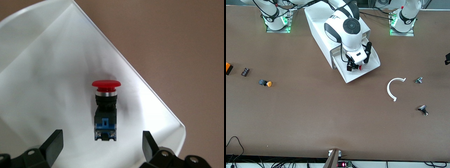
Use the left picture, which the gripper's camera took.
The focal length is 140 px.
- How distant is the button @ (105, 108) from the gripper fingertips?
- 1.2 inches.
